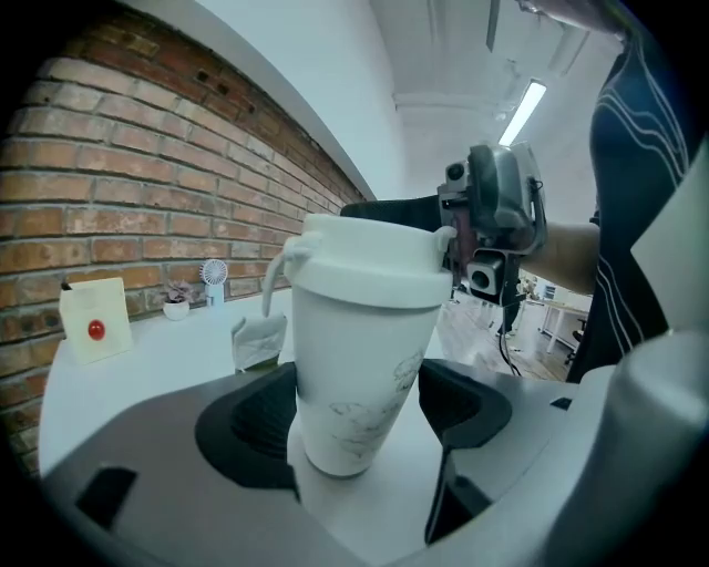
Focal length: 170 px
camera depth of the white looped lid (metres):
0.050
white bottle pixel:
<358, 372>
